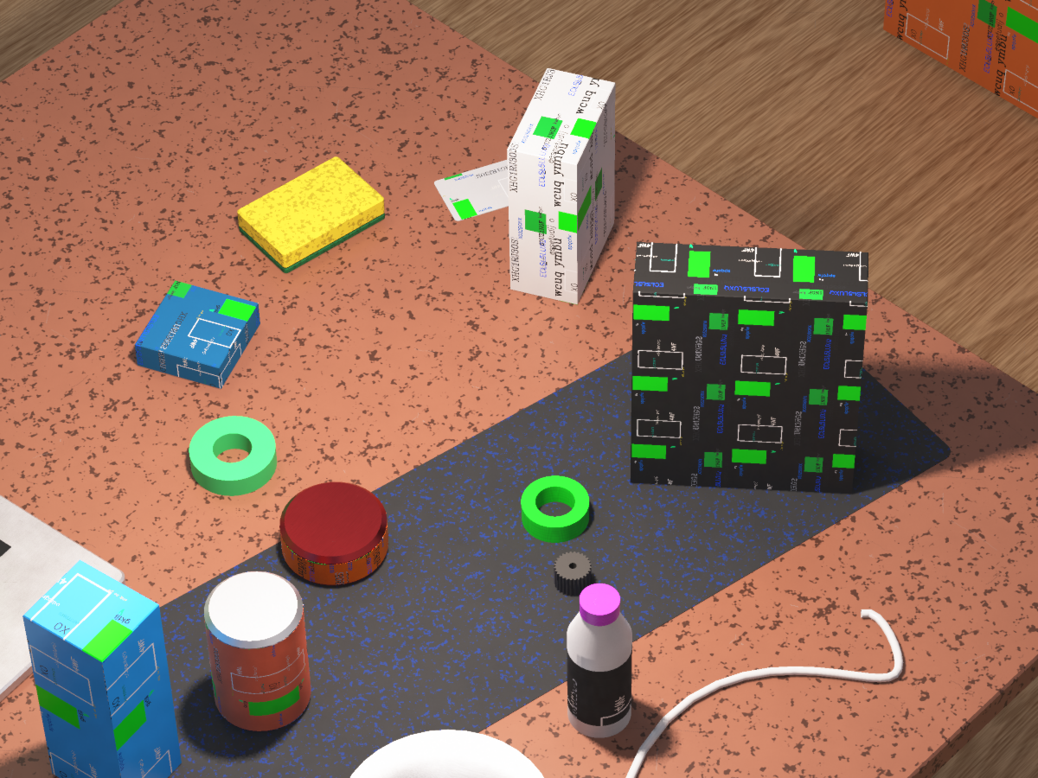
Which is at less depth: the can seen at column 258, row 651 or the card seen at column 476, row 191?
A) the can
B) the card
Answer:
A
Tell me the distance from the camera to the roll of tape seen at column 238, row 472.
A) 2.8 m
B) 6.8 m
C) 4.4 m
D) 1.8 m
Answer:
A
